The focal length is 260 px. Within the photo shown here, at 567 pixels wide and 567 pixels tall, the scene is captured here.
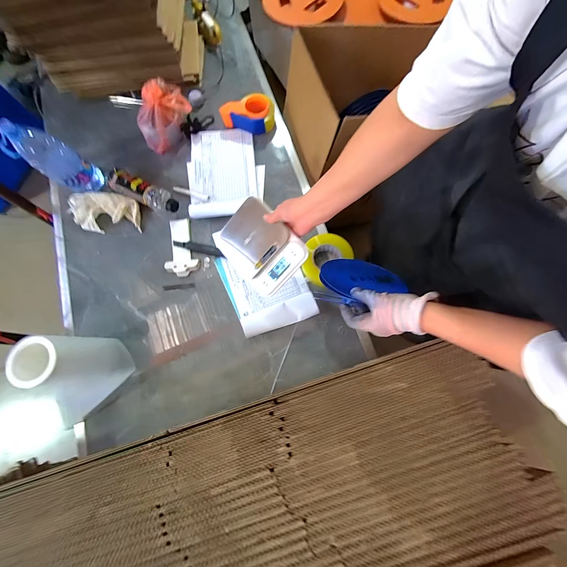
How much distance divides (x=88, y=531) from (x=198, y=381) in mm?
320

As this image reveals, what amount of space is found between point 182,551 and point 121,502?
122 mm

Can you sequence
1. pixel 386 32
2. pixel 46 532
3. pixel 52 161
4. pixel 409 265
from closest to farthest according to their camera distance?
pixel 46 532
pixel 409 265
pixel 52 161
pixel 386 32

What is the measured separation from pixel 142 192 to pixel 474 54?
81.5 cm

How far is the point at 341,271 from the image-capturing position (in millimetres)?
557

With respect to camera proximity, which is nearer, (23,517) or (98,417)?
(23,517)

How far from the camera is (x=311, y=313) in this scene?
69.5cm

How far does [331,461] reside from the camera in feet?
1.38

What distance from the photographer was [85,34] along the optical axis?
75.2cm

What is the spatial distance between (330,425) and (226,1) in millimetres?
1553

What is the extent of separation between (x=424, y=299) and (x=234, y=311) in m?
0.49

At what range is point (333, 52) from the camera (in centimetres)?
79.7

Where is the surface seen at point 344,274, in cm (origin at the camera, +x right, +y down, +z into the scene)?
(12.9, -1.9, 54.8)

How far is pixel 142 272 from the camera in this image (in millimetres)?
757

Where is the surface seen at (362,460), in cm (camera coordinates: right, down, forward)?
(12.7, 28.4, 41.8)

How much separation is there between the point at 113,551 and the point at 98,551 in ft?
0.08

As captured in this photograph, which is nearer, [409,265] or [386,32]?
[409,265]

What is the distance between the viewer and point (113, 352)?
0.66 metres

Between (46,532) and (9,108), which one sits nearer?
(46,532)

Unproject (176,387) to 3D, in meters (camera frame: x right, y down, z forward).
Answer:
(-0.280, 0.272, 0.683)

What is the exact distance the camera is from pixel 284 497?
0.41m

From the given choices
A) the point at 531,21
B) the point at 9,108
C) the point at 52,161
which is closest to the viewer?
the point at 531,21

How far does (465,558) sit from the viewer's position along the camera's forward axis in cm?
38.8
